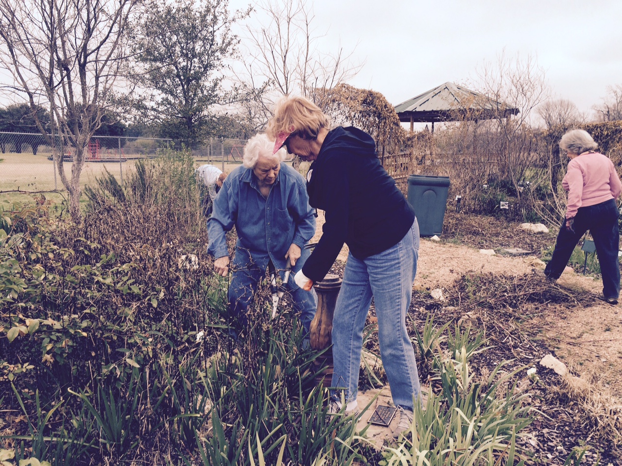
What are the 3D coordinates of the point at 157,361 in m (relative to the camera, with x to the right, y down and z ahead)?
(-0.73, 0.61, 2.09)

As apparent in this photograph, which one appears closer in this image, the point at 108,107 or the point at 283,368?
the point at 283,368

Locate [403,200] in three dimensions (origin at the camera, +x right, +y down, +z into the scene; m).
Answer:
(0.46, -0.16, 2.17)

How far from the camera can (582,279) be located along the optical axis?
198 inches

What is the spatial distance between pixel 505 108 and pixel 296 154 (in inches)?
346

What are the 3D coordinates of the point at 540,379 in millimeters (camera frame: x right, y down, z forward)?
(1527, 974, 2924)

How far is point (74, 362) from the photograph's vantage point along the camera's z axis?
210cm

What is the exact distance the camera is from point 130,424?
1.88 metres

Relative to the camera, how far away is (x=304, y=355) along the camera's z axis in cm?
243

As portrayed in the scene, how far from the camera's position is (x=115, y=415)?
1826 millimetres

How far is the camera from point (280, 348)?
7.51ft

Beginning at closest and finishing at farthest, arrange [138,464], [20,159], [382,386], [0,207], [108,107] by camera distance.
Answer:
[138,464]
[382,386]
[0,207]
[108,107]
[20,159]

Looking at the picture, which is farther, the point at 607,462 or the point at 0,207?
the point at 0,207

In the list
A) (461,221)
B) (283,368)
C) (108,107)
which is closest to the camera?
(283,368)

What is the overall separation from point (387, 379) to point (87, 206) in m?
4.20

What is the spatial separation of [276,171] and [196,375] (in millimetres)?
1343

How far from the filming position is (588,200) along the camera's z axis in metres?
4.32

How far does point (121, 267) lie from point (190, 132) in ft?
64.0

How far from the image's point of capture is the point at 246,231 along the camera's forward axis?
2943 millimetres

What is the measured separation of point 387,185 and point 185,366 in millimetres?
1327

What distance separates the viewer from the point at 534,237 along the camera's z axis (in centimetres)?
780

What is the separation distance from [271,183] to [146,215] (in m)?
1.92

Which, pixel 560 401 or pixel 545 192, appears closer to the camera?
pixel 560 401
